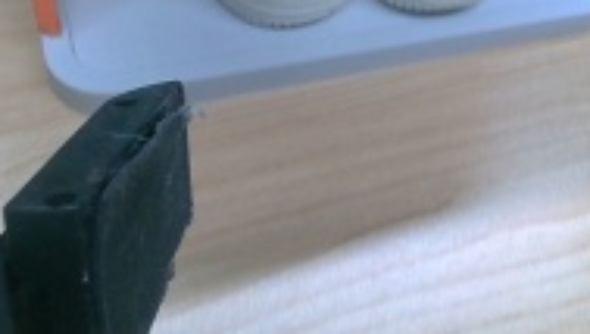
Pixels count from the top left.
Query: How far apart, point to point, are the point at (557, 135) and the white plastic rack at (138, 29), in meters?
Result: About 0.163 m apart.
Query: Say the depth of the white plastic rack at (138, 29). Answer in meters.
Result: Looks like 0.247 m.
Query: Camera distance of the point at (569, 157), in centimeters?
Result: Its depth is about 25.1 cm.
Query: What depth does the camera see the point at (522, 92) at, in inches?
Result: 10.5 in.
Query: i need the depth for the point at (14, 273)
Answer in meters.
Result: 0.072 m or so.
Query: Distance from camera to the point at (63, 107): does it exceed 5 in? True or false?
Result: true
